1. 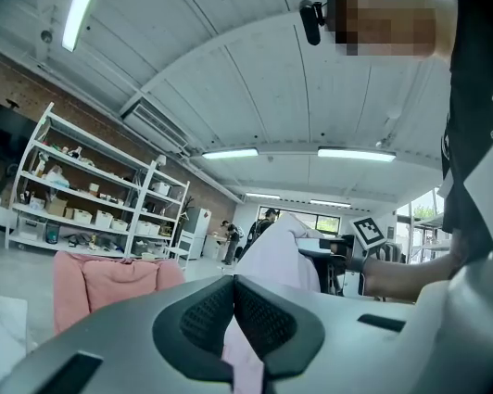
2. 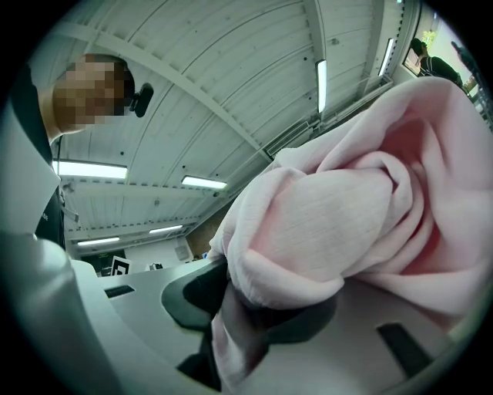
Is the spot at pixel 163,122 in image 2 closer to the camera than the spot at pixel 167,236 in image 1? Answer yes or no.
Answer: yes
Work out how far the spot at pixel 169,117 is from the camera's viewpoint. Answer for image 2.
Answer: around 1.33 meters
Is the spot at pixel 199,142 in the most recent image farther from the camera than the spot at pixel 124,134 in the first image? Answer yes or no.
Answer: no
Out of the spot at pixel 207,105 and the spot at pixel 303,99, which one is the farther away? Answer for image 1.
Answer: the spot at pixel 207,105
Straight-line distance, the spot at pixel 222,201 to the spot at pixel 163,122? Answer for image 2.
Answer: around 3.88 meters
